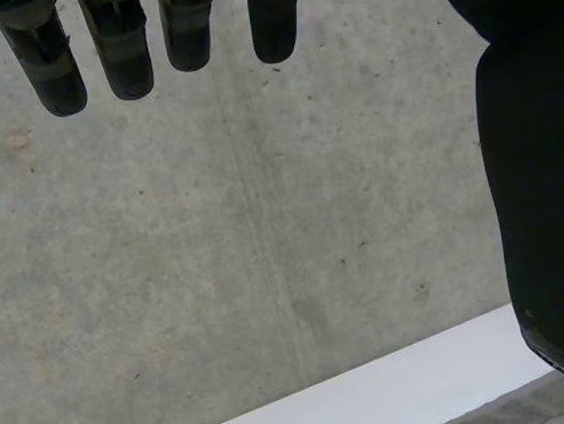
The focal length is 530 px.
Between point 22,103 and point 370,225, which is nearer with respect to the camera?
point 22,103

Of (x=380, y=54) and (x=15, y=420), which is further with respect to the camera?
(x=380, y=54)

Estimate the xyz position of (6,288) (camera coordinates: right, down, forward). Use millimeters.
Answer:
(-317, 88, 601)

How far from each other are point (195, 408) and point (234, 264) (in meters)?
0.195

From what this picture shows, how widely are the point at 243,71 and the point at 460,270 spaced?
43.1cm

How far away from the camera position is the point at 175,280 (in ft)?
2.168

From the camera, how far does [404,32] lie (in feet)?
2.509

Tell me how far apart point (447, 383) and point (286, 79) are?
1.431ft

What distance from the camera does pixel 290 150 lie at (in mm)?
710

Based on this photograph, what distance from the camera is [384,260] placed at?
752 millimetres

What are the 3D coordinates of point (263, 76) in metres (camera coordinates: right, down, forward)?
(-0.023, -0.174, 0.701)

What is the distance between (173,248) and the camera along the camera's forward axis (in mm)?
660

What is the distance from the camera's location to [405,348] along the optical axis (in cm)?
75.1

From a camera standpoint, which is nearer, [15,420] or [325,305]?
[15,420]

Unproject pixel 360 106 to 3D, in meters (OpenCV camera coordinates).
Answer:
(0.109, -0.145, 0.742)

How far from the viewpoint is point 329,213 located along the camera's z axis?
726mm

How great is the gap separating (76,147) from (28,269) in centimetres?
15.2

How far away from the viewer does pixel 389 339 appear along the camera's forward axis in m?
0.753

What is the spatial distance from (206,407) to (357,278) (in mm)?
271

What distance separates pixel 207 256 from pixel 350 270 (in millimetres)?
203

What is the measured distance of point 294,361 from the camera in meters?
0.708
